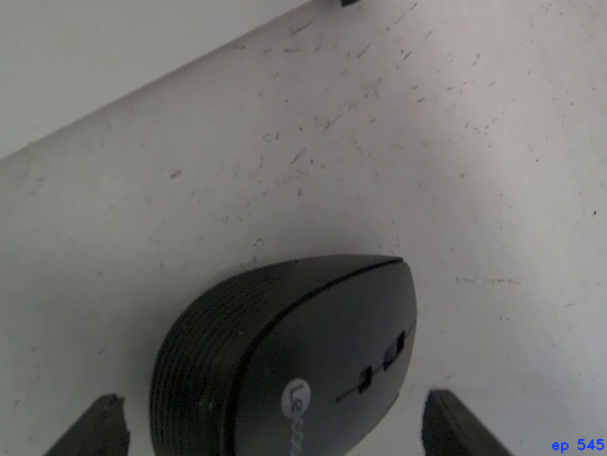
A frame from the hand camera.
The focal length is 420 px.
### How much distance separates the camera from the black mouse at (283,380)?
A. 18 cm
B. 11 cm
B.

